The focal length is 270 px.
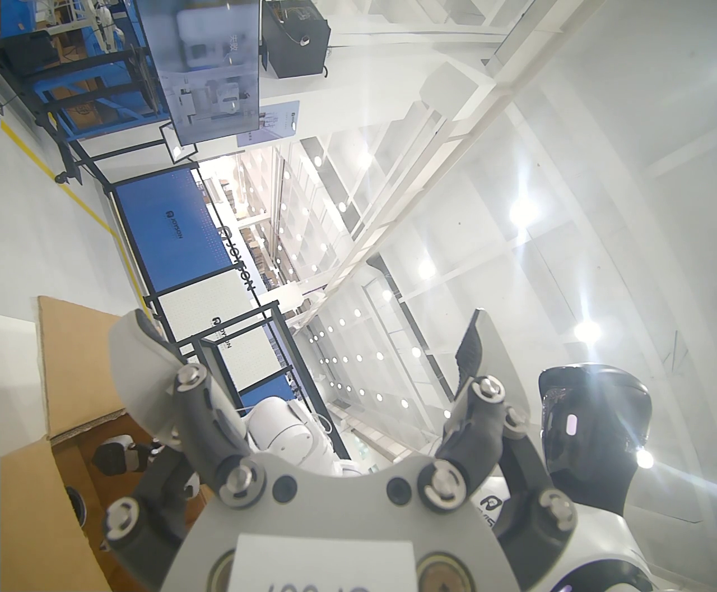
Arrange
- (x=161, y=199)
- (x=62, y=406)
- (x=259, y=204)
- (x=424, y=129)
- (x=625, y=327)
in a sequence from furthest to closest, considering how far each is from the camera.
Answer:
(x=259, y=204) → (x=424, y=129) → (x=625, y=327) → (x=161, y=199) → (x=62, y=406)

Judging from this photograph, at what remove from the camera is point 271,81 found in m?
2.915

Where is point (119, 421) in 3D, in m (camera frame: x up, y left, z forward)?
(-0.209, 0.388, 0.442)

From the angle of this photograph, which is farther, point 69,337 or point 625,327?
point 625,327

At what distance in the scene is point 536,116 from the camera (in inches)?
156.64

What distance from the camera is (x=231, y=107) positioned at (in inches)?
97.66

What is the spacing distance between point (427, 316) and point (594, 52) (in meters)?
4.854

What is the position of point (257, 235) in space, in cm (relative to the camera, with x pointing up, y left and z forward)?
(159.9, 208.3, 652.3)

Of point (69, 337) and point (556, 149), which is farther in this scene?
point (556, 149)

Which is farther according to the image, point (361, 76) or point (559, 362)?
point (559, 362)

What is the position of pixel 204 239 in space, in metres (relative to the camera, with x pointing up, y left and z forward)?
(0.723, 1.634, 3.140)

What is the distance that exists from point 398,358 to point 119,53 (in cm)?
644.7

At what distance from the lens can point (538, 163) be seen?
4.105 metres

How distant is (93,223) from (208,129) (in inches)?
54.64

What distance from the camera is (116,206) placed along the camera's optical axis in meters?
2.898

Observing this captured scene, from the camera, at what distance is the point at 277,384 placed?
3068 mm

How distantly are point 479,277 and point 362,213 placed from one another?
2.831m

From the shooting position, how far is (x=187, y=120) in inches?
92.73

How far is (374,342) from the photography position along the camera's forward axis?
694.4cm

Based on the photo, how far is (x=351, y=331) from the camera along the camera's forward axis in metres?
7.229

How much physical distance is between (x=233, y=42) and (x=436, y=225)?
14.718ft

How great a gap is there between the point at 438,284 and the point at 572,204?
8.266 feet

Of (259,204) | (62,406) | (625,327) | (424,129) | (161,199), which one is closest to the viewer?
(62,406)
